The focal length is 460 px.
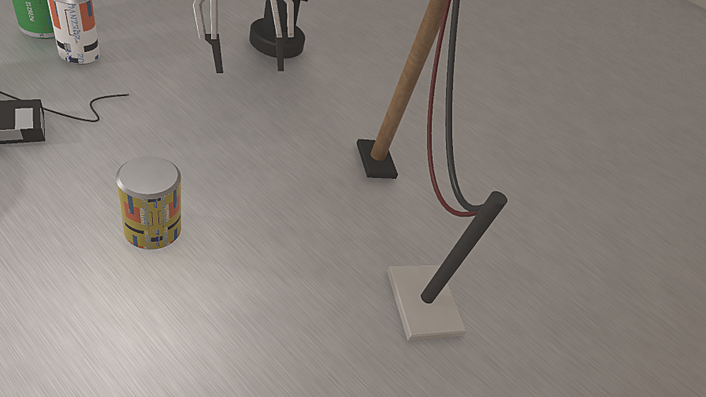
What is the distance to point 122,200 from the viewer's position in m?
0.56

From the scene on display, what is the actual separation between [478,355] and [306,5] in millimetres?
1007

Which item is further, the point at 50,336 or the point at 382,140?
the point at 382,140

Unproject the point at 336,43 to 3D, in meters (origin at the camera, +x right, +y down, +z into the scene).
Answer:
(-0.042, -0.388, 1.143)

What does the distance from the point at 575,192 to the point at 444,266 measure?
0.52m

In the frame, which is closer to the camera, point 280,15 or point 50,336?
point 50,336

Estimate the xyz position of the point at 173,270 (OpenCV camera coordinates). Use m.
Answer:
(-0.238, 0.096, 0.606)

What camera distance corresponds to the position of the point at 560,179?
995 millimetres

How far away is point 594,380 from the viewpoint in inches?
26.09

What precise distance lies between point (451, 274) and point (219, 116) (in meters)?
0.51

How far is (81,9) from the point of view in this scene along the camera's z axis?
0.77 m

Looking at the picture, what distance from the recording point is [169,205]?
1.873ft

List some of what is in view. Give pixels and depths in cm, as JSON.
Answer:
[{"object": "can", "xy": [150, 202], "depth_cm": 54.8}]

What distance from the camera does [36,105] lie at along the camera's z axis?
2.309 ft

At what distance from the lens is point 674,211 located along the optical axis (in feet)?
3.37

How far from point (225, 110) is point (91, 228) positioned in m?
0.34

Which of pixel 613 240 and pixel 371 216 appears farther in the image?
pixel 613 240

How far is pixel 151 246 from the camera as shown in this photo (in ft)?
2.00
